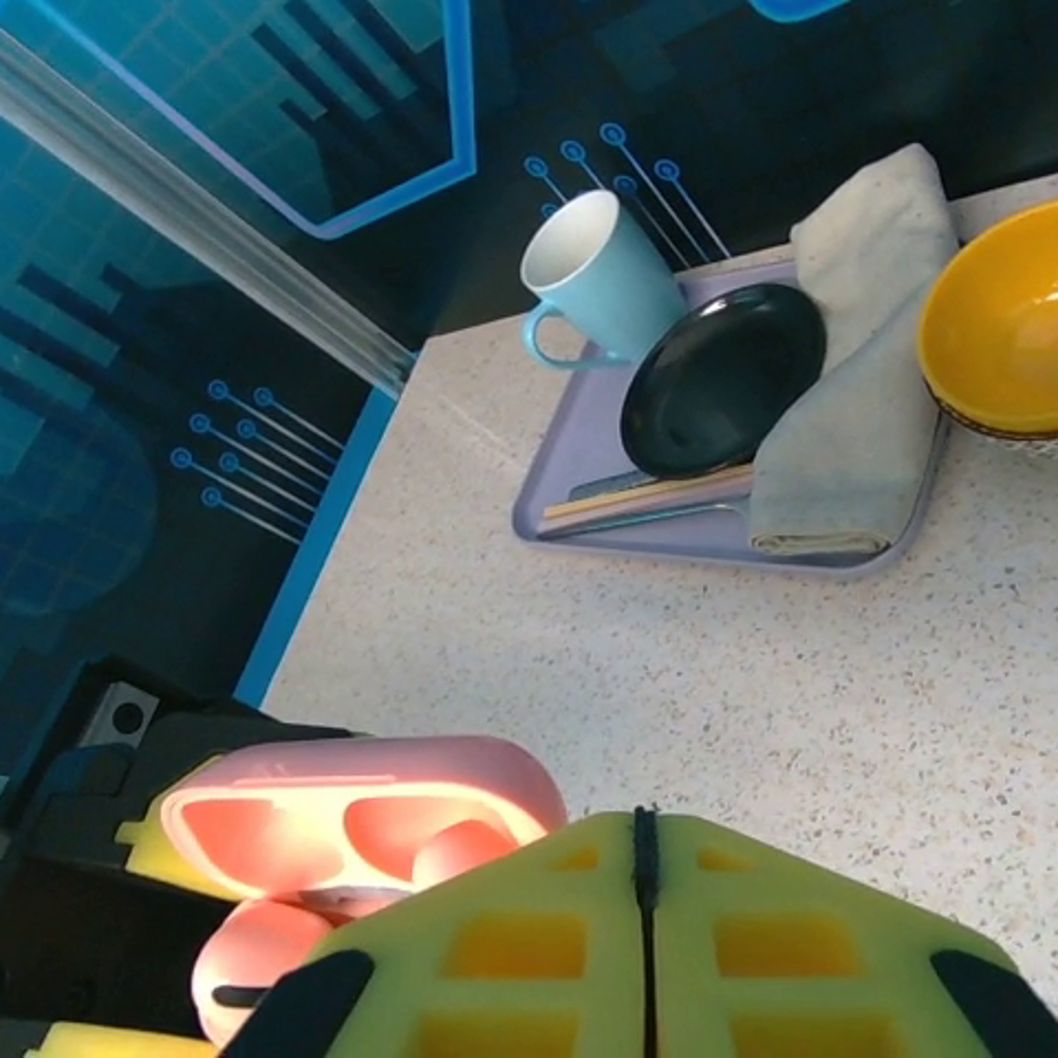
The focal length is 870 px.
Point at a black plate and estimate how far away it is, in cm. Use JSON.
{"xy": [743, 353], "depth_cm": 55.3}
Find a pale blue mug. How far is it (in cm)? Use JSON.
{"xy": [596, 274], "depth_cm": 55.4}
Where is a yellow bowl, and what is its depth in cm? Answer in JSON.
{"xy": [1056, 320], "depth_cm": 39.8}
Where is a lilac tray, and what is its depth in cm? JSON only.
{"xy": [580, 450], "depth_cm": 62.8}
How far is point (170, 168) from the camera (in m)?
0.735
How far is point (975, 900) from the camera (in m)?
0.345
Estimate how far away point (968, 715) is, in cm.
38.2
